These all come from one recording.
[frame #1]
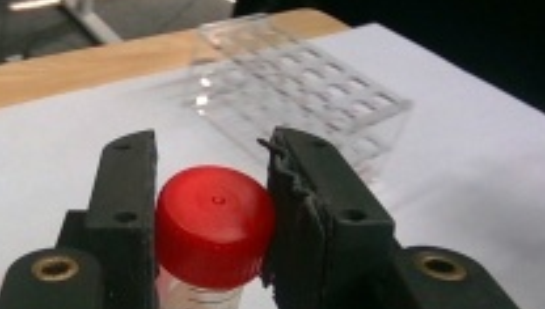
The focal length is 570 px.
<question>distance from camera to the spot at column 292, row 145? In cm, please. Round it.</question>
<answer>9</answer>
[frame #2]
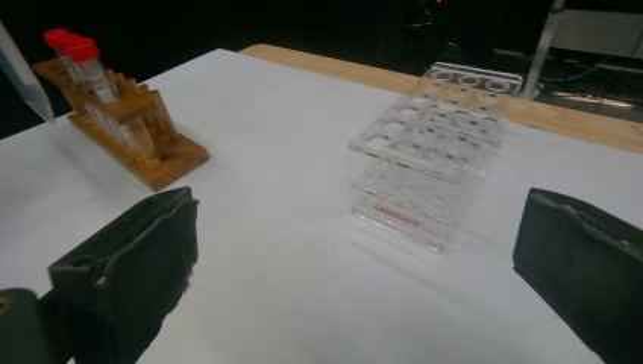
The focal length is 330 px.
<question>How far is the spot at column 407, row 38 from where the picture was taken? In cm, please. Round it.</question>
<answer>161</answer>
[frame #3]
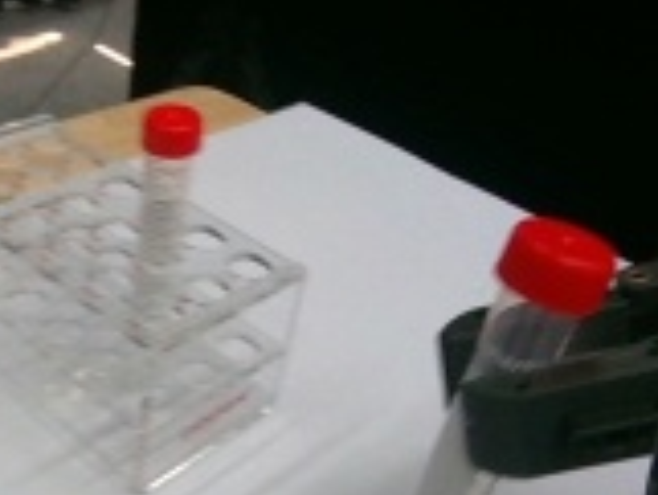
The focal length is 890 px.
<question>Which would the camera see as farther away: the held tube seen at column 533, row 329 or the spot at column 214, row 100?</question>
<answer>spot at column 214, row 100</answer>
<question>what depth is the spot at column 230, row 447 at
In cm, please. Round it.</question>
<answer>35</answer>
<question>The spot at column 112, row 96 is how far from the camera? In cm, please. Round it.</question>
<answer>206</answer>
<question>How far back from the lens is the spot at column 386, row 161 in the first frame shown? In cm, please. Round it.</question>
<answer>46</answer>
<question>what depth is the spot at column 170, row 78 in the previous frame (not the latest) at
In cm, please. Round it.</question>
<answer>55</answer>
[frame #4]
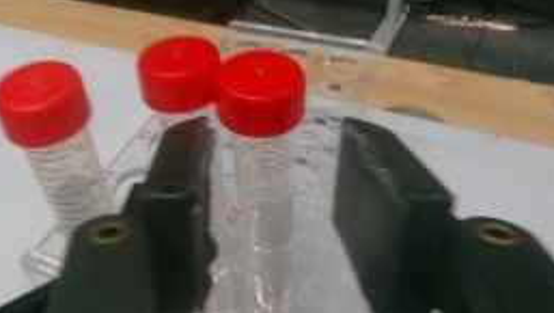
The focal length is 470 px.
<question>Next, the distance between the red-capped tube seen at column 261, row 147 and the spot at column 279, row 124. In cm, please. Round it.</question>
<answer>1</answer>
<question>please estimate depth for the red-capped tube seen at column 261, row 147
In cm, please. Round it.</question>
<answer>11</answer>
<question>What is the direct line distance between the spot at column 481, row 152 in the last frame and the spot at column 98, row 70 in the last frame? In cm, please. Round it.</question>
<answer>26</answer>
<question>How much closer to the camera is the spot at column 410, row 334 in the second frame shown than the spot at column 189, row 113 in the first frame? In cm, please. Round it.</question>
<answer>28</answer>
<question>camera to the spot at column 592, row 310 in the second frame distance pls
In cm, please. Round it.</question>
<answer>7</answer>
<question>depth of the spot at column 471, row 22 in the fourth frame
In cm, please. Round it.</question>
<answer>165</answer>
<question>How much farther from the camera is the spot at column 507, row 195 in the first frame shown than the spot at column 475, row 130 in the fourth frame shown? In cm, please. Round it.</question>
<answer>21</answer>
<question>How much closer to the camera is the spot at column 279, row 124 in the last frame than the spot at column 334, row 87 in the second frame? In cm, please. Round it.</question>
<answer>36</answer>
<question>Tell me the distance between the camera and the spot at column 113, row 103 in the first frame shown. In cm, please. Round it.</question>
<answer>47</answer>
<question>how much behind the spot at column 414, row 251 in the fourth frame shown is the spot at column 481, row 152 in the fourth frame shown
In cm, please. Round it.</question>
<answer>20</answer>
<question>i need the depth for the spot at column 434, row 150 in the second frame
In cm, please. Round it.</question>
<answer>22</answer>
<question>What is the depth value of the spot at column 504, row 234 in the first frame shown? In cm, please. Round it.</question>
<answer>46</answer>
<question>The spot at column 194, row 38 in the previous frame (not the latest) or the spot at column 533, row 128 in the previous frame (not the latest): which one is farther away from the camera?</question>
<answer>spot at column 194, row 38 in the previous frame (not the latest)</answer>
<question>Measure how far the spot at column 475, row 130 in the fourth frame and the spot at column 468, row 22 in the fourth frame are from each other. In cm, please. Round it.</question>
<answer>153</answer>
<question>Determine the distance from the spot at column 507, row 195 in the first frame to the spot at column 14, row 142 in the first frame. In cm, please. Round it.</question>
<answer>39</answer>
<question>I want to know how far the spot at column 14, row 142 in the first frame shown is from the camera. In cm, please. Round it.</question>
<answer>39</answer>
